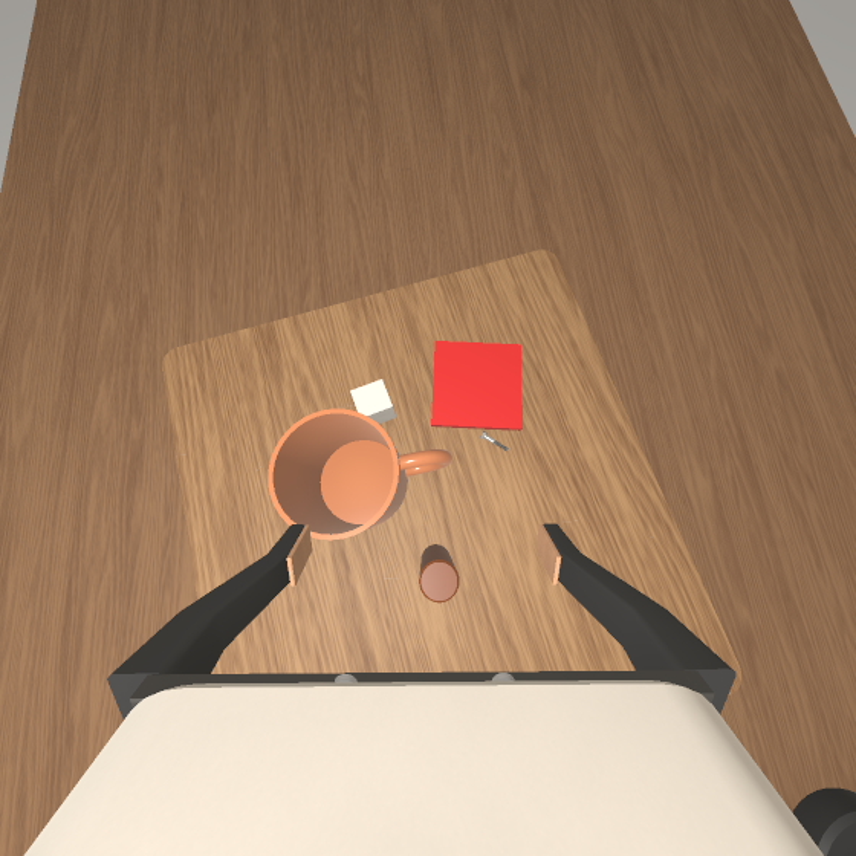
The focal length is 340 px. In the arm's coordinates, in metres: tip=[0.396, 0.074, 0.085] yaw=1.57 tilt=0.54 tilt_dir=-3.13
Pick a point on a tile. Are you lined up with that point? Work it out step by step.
Tile: pixel (477, 385)
Going straight down, the gripper lands at: (425, 519)
Gap right in the picture: about 0.047 m
Gap up in the picture: about 0.117 m
Picture right, in the arm's axes = (cos(yaw), sin(yaw)) = (cos(1.57), sin(1.57)) = (0.001, 1.000)
Picture up, in the arm's axes = (-sin(yaw), cos(yaw)) = (-1.000, 0.001)
Move = gap right * picture right + gap up * picture up = 0.047 * (0.001, 1.000) + 0.117 * (-1.000, 0.001) = (-0.117, 0.047) m
Target = tip + move = (0.396, 0.074) + (-0.117, 0.047) = (0.279, 0.121) m
Length of the move = sqrt((-0.117)^2 + 0.047^2) = 0.126 m
Lined up (within 0.02 m)? 0.126 >= 0.02, so no
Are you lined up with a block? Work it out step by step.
Block: pixel (373, 401)
Going straight down, the gripper lands at: (425, 519)
Gap right in the picture: about -0.042 m
Gap up in the picture: about 0.094 m
Picture right, in the arm's axes = (cos(yaw), sin(yaw)) = (cos(1.57), sin(1.57)) = (0.001, 1.000)
Picture up, in the arm's axes = (-sin(yaw), cos(yaw)) = (-1.000, 0.001)
Move = gap right * picture right + gap up * picture up = -0.042 * (0.001, 1.000) + 0.094 * (-1.000, 0.001) = (-0.094, -0.042) m
Target = tip + move = (0.396, 0.074) + (-0.094, -0.042) = (0.302, 0.032) m
Length of the move = sqrt((-0.094)^2 + (-0.042)^2) = 0.103 m
Lined up (within 0.02 m)? 0.103 >= 0.02, so no
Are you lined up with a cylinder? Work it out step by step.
Cylinder: pixel (437, 573)
Going straight down, the gripper lands at: (425, 519)
Gap right in the picture: about 0.008 m
Gap up in the picture: about -0.028 m
Picture right, in the arm's axes = (cos(yaw), sin(yaw)) = (cos(1.57), sin(1.57)) = (0.001, 1.000)
Picture up, in the arm's axes = (-sin(yaw), cos(yaw)) = (-1.000, 0.001)
Move = gap right * picture right + gap up * picture up = 0.008 * (0.001, 1.000) + (-0.028) * (-1.000, 0.001) = (0.028, 0.008) m
Target = tip + move = (0.396, 0.074) + (0.028, 0.008) = (0.424, 0.082) m
Length of the move = sqrt(0.028^2 + 0.008^2) = 0.029 m
Lined up (within 0.02 m)? 0.029 >= 0.02, so no
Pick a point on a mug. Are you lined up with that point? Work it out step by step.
Mug: pixel (343, 473)
Going straight down, the gripper lands at: (425, 519)
Gap right in the picture: about -0.072 m
Gap up in the picture: about 0.039 m
Picture right, in the arm's axes = (cos(yaw), sin(yaw)) = (cos(1.57), sin(1.57)) = (0.001, 1.000)
Picture up, in the arm's axes = (-sin(yaw), cos(yaw)) = (-1.000, 0.001)
Move = gap right * picture right + gap up * picture up = -0.072 * (0.001, 1.000) + 0.039 * (-1.000, 0.001) = (-0.039, -0.072) m
Target = tip + move = (0.396, 0.074) + (-0.039, -0.072) = (0.357, 0.002) m
Length of the move = sqrt((-0.039)^2 + (-0.072)^2) = 0.082 m
Lined up (within 0.02 m)? 0.082 >= 0.02, so no
